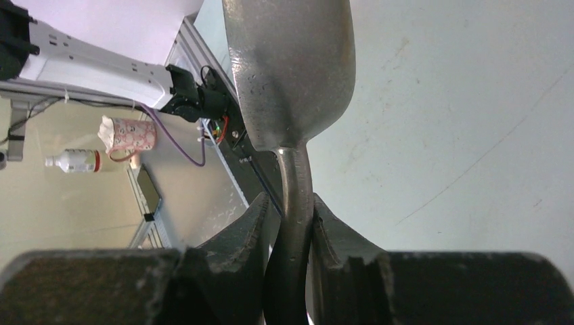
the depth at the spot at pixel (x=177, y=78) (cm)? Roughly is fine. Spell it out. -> Fifty-three centimetres
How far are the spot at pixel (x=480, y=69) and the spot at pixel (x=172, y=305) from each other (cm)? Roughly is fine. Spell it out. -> Thirty-nine centimetres
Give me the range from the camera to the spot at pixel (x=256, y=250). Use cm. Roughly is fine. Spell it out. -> Nine centimetres
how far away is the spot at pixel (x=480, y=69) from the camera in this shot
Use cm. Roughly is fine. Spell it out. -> Thirty-three centimetres
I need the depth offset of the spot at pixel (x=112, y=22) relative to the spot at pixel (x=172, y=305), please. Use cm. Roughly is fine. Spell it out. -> Sixty-five centimetres
